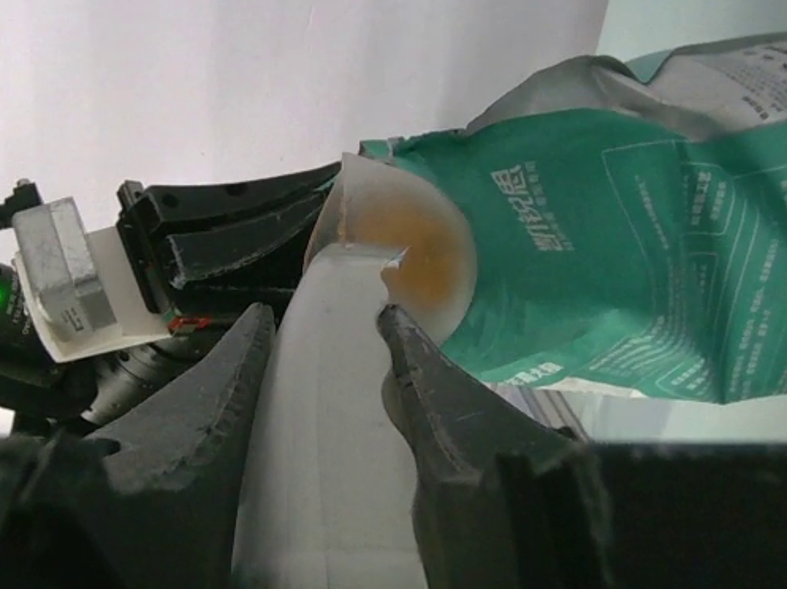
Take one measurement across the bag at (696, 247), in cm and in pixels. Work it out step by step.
True size ~ 16.6 cm
Edge pixels: (673, 53), (715, 402)
Size in the image = sqrt((715 - 673)**2 + (402 - 53)**2) = 352 px
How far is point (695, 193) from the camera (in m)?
0.27
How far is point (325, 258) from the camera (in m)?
0.15
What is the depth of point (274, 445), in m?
0.10
